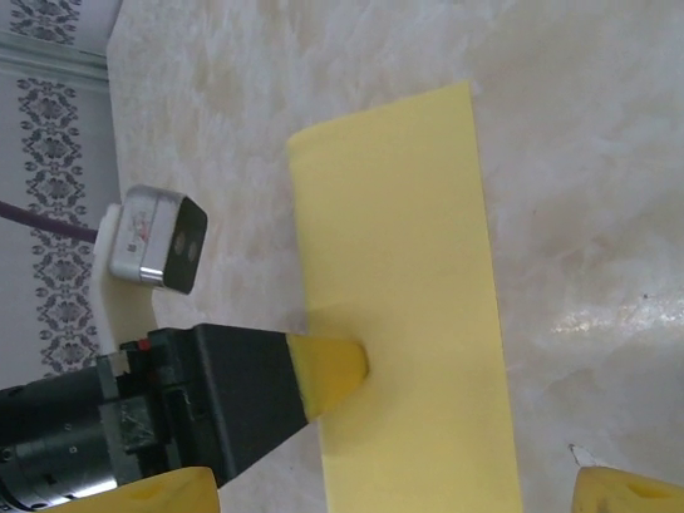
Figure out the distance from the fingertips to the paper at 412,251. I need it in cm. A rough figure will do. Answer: 15 centimeters.
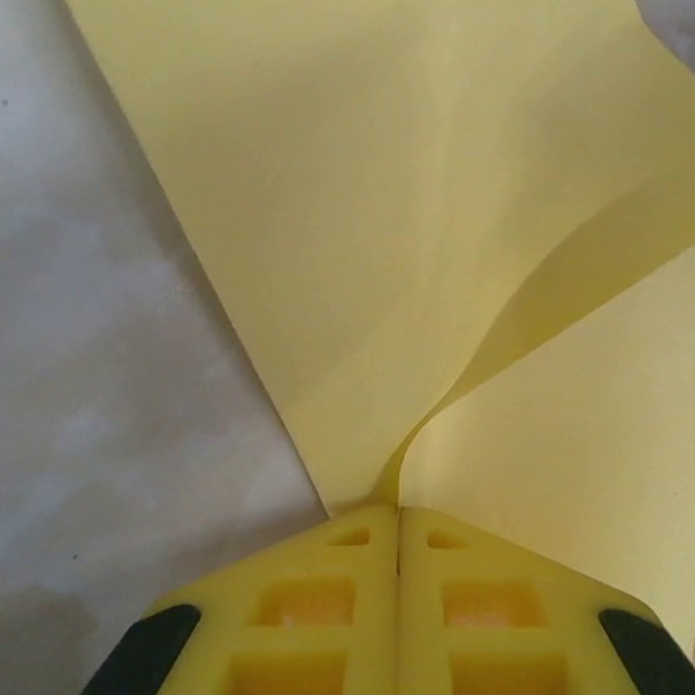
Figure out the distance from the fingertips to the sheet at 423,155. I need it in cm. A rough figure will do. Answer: 6 centimeters.
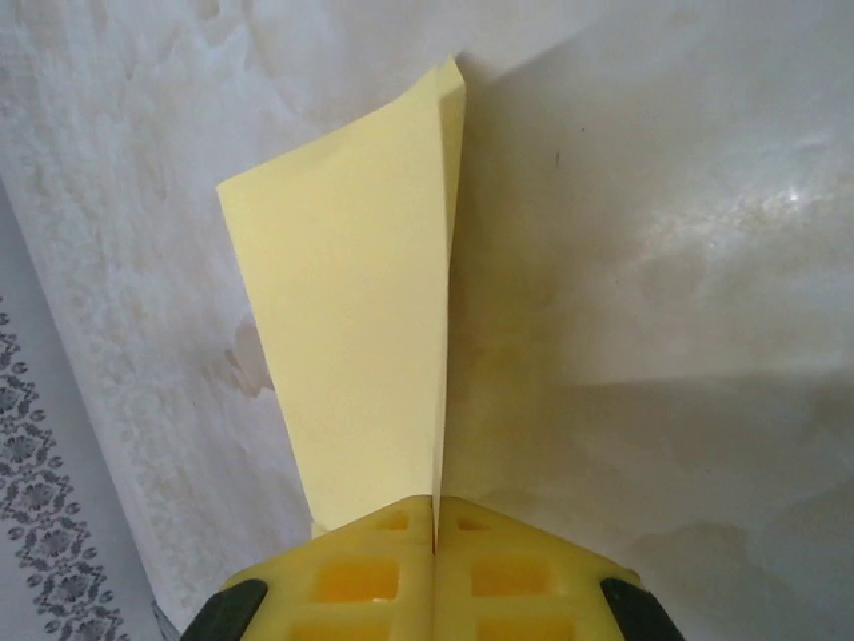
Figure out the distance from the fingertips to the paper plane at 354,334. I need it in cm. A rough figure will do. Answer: 5 centimeters.
